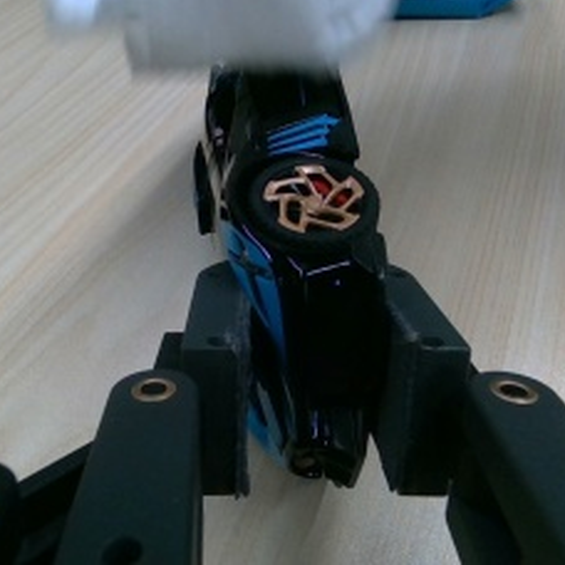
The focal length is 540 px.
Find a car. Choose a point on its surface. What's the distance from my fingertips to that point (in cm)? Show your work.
Where the fingertips would meet: pixel (301, 298), depth ≈ 11.2 cm
Car: pixel (286, 199), depth ≈ 8.8 cm
Forward = object depth − fingertip depth = 8.8 − 11.2 = -2.4 cm
Right of the fingertips ≈ -0.5 cm
Down from the fingertips ≈ -1.8 cm
Distance = √(forward² + right² + down²) = √((-2.4)² + (-0.5)² + (-1.8)²) = 3.0 cm
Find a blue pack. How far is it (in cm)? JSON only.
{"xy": [454, 1], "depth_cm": 26.2}
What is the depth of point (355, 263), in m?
0.08
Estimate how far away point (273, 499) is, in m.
0.12
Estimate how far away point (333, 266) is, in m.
0.08
